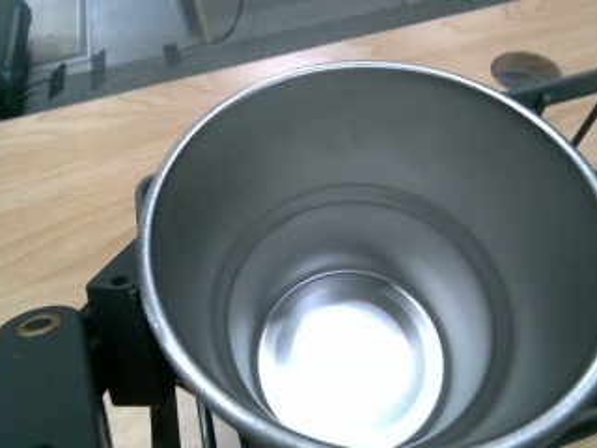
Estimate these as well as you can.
Q: How far back from the lens is the spot at [116, 19] (centimetres)?
A: 160.2
Q: Is the spot at [88, 62] located more distant from the camera compared to the steel cup at [381, 262]?
A: yep
Q: Give the depth of the spot at [137, 73] relative to the camera. (Unit: centimetres)
A: 140.2
Q: Could you estimate how far the spot at [402, 223] is from the camera (centimetres)?
A: 10.1
Q: Give the 3D distance separating the spot at [558, 88] and the steel cup at [381, 262]. (Unit: centimetres)
A: 7.5
